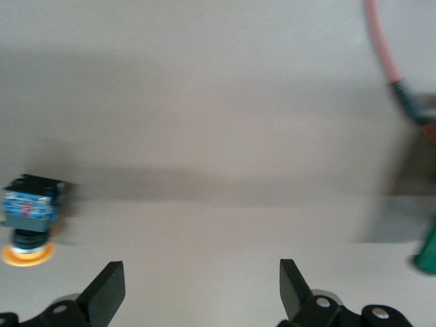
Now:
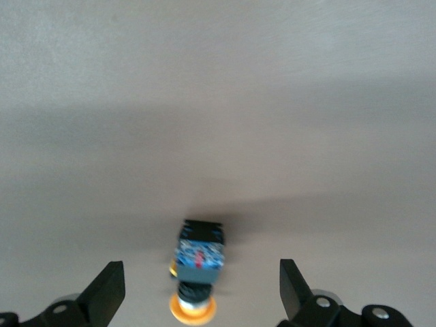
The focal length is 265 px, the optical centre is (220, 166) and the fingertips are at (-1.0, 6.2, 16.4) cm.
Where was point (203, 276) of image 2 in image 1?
[30, 224]
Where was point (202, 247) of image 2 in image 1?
[29, 199]
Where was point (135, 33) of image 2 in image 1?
out of view
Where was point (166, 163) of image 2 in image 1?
out of view
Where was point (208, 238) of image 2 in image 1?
[36, 192]
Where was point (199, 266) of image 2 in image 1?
[25, 215]
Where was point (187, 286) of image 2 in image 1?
[20, 234]
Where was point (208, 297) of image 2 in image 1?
[43, 244]
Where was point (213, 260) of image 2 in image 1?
[38, 211]
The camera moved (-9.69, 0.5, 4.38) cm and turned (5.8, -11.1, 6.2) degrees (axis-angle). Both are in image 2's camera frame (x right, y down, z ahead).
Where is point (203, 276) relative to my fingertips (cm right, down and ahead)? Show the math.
Same point in image 1: (30, 224)
Lens distortion: small
With the camera's turn undone = (30, 224) rotated by (-5.8, 11.1, -6.2) degrees = (103, 261)
Disparity in x = 103 − 203 = -100 px
Pixels from centre = 103 − 220 = -117 px
Depth = (focal length × move right − pixels from centre × move ahead) ÷ disparity = (265 × (-9.69) − (-117) × 4.38) ÷ (-100) = (-2567.85 − (-512.46)) ÷ (-100) = -2055.39 ÷ (-100) = 20.6 cm
Right of the camera = (x − centre x) × depth ÷ focal length = (203 − 220) × 20.6 ÷ 265 = -1.3 cm
Down from the camera = (y − centre y) × depth ÷ focal length = (276 − 166) × 20.6 ÷ 265 = 8.6 cm
Offset = (right, down, depth) − fingertips = (-1.3, 8.6, 20.6) − (-1.0, 6.2, 16.4) = (-0.3, 2.4, 4.2) cm
Would closing now pinch that exact spot? no
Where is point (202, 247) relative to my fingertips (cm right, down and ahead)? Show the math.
Same point in image 1: (29, 199)
Lens distortion: small
With the camera's turn undone = (29, 199) rotated by (-5.8, 11.1, -6.2) degrees = (101, 238)
Disparity in x = 101 − 202 = -101 px
Pixels from centre = 101 − 220 = -119 px
Depth = (focal length × move right − pixels from centre × move ahead) ÷ disparity = (265 × (-9.69) − (-119) × 4.38) ÷ (-101) = (-2567.85 − (-521.22)) ÷ (-101) = -2046.63 ÷ (-101) = 20.3 cm
Right of the camera = (x − centre x) × depth ÷ focal length = (202 − 220) × 20.3 ÷ 265 = -1.4 cm
Down from the camera = (y − centre y) × depth ÷ focal length = (247 − 166) × 20.3 ÷ 265 = 6.2 cm
Offset = (right, down, depth) − fingertips = (-1.4, 6.2, 20.3) − (-1.0, 6.2, 16.4) = (-0.4, 0.0, 3.9) cm
Would closing now pinch that exact spot? no
